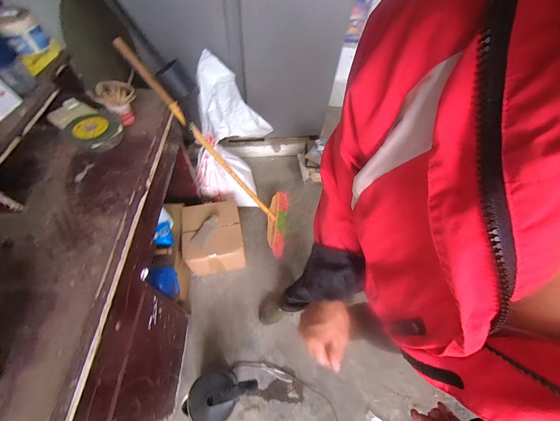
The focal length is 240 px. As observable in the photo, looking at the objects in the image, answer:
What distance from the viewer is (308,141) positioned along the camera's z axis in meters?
1.63

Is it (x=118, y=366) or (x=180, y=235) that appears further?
(x=180, y=235)

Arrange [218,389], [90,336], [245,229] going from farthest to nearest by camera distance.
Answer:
[245,229] > [218,389] > [90,336]

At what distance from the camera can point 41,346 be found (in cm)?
37.0

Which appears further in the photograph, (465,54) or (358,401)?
(358,401)

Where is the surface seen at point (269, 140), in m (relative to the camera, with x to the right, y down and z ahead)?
(-0.073, -0.466, 1.579)

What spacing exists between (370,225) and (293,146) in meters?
1.46

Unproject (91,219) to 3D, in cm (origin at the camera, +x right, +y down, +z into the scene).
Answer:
(-38.4, 1.8, 48.2)

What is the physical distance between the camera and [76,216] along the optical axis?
1.596 ft

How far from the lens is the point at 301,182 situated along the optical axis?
1.53 m

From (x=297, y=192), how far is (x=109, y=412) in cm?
122.3

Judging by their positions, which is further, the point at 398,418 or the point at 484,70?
the point at 398,418

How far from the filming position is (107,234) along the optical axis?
471 millimetres

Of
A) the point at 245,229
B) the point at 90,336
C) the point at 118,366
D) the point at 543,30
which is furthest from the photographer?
the point at 245,229

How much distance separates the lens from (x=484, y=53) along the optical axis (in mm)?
106

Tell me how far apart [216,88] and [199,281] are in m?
0.87

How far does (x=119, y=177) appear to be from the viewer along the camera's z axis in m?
0.55

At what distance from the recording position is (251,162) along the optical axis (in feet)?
5.39

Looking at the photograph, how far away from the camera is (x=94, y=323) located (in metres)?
0.39

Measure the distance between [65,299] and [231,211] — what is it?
2.338 ft

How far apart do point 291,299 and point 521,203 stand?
94.8cm

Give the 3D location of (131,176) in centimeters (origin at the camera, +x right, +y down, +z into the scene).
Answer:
(-34.6, -8.0, 55.1)

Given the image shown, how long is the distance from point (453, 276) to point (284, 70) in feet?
6.02
